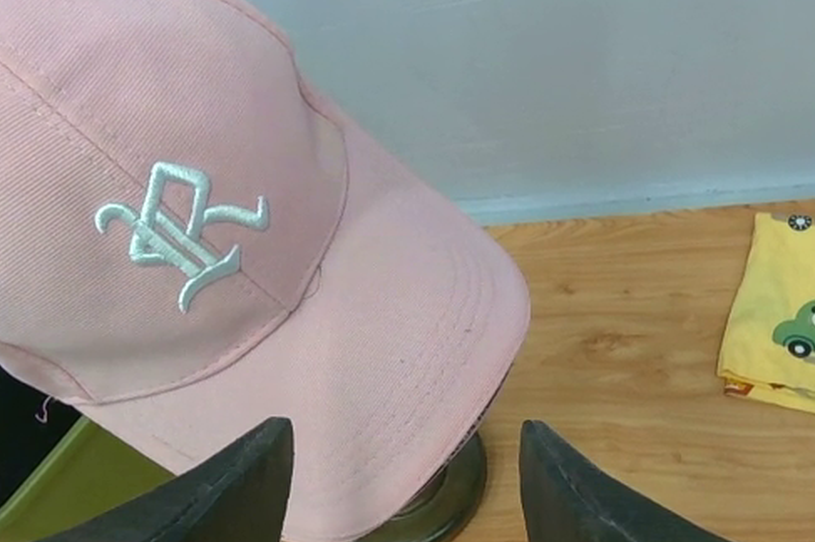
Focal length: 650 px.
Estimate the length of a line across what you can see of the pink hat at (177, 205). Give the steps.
True size ≈ 16.1 cm
Endpoints: (52, 394), (286, 42)
Size in the image = √((286 − 52)² + (394 − 42)²) = 423 px
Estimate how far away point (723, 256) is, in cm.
60.7
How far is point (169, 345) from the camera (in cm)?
22.4
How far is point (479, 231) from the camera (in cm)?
27.1
